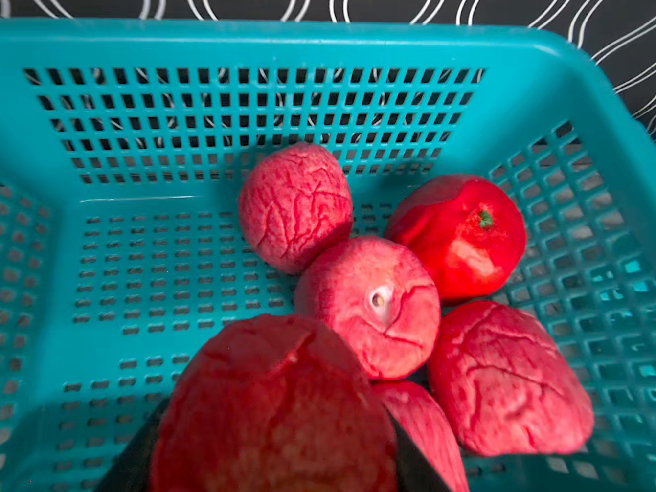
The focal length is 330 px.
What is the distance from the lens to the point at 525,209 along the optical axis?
0.219 metres

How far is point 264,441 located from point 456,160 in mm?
233

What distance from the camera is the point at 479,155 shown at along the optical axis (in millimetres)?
242

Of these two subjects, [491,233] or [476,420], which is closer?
[476,420]

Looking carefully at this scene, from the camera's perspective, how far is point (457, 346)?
17.8 centimetres

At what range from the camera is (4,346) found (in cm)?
14.6

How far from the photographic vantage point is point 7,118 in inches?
5.70

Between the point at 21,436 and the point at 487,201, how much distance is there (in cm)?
27.2

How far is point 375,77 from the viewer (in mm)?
185

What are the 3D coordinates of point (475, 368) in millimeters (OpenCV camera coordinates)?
(67, 53, 170)

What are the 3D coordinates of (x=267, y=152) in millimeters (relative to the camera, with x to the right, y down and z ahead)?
(-40, -57, 208)

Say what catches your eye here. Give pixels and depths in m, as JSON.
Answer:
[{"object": "bare apple", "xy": [271, 439], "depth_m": 0.062}]

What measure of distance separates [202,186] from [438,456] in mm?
191

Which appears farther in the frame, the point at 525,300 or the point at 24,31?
the point at 525,300

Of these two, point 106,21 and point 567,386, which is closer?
point 106,21

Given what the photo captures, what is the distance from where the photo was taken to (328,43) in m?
0.158

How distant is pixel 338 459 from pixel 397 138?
0.658 feet

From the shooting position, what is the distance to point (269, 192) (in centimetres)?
16.9
